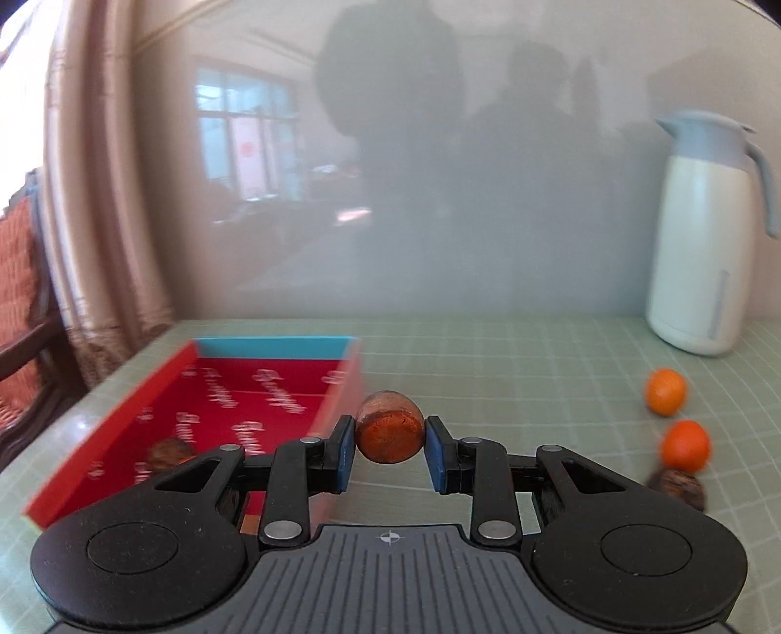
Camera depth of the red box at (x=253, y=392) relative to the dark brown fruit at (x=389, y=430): farther.
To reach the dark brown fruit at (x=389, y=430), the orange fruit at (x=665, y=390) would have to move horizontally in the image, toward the left.
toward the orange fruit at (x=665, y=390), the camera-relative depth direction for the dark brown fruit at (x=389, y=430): farther
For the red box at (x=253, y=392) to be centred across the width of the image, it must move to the right.
